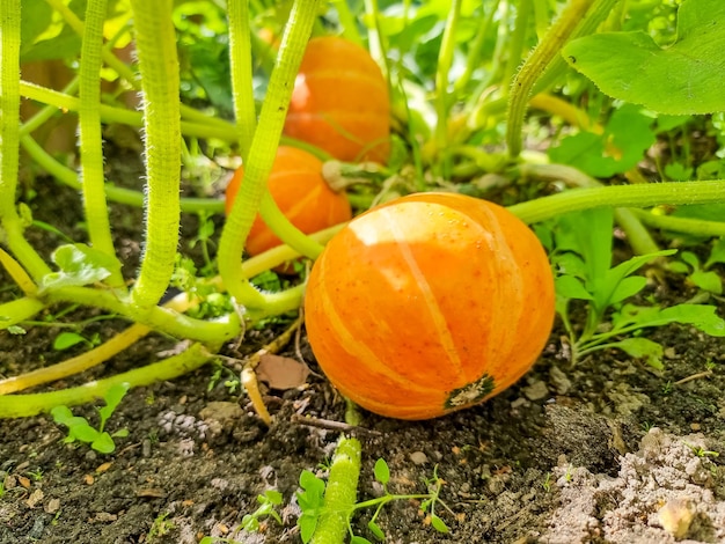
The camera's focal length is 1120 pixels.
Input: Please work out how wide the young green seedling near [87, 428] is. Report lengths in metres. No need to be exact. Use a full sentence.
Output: The young green seedling near [87, 428] is approximately 0.04 metres in width.
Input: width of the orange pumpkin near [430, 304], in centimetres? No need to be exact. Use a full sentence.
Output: The width of the orange pumpkin near [430, 304] is 17 centimetres.
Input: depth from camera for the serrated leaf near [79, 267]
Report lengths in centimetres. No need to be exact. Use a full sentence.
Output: The serrated leaf near [79, 267] is at a depth of 74 centimetres.
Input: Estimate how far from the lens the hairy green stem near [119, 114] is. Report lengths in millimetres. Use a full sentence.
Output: Relative to the camera, the hairy green stem near [119, 114] sits at a depth of 911 millimetres.
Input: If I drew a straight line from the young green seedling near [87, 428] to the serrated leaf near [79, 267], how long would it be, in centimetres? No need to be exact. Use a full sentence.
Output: The serrated leaf near [79, 267] lies at a distance from the young green seedling near [87, 428] of about 12 centimetres.
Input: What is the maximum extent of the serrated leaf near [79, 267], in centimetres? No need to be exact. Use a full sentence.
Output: The true length of the serrated leaf near [79, 267], not its pixel size, is 5 centimetres.
